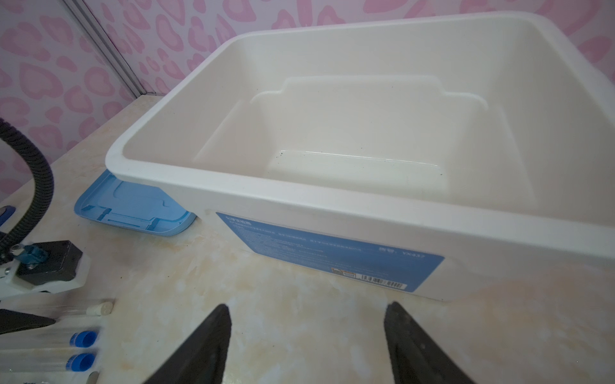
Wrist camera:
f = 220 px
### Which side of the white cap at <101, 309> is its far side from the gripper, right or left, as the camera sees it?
Left

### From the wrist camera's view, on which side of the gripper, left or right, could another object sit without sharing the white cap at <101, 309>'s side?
Right

